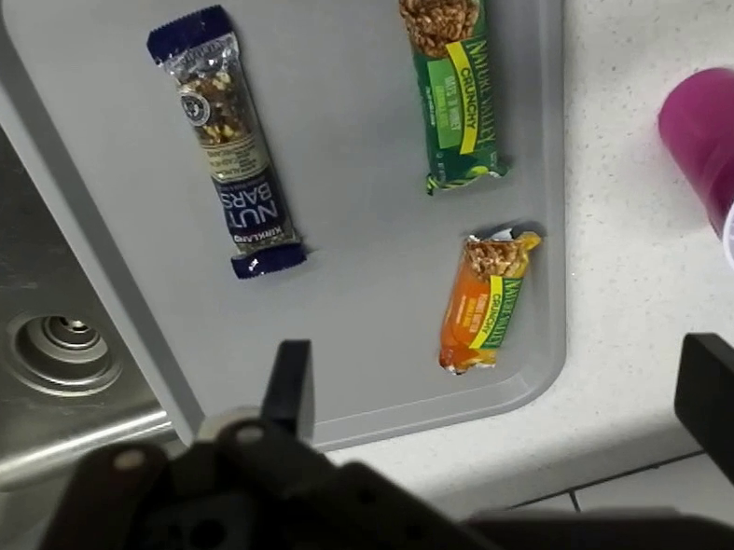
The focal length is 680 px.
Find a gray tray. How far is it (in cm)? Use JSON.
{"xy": [57, 18], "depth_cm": 34.9}
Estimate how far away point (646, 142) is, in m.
0.433
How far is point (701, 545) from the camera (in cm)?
8.8
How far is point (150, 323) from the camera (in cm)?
47.0
